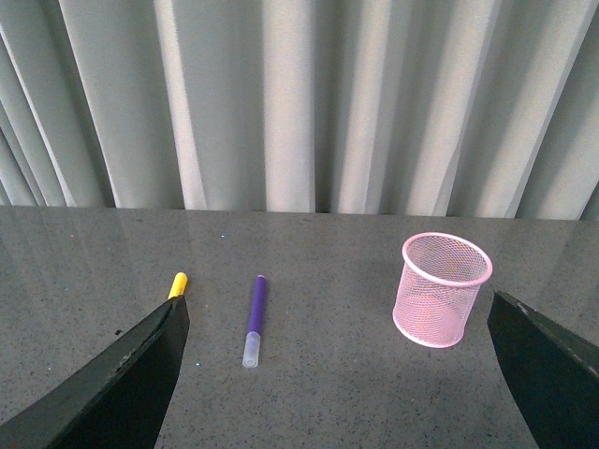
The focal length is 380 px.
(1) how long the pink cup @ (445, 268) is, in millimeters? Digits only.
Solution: 125
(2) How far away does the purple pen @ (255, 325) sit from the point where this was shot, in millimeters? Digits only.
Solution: 420
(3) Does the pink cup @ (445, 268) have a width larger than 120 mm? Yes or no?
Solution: No.
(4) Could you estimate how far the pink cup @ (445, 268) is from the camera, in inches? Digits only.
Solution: 16.8
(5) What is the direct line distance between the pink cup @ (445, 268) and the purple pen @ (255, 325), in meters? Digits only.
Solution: 0.227
